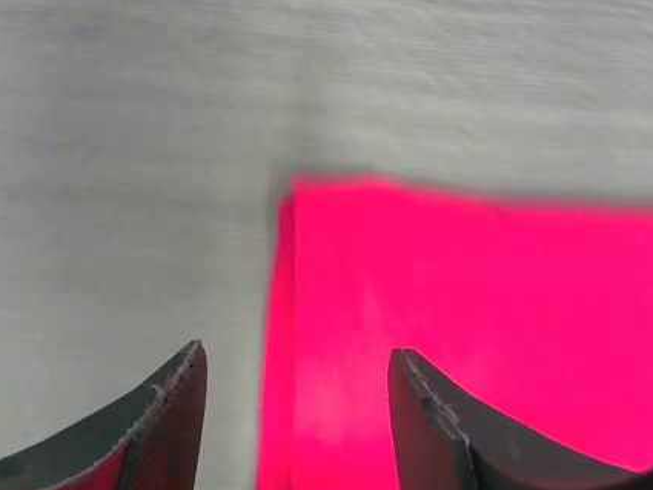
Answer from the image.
(1) depth of the spot at (615,383)
No need to be exact. Tell me briefly.
Solution: About 10 inches from the camera.
(2) depth of the spot at (481,266)
No need to be exact. Tell me briefly.
Solution: Estimated at 10 inches.
(3) Could you work out the distance between the spot at (590,85) and the spot at (188,9)? No need to be exact. Answer in a sentence.
Solution: It's about 6 inches.
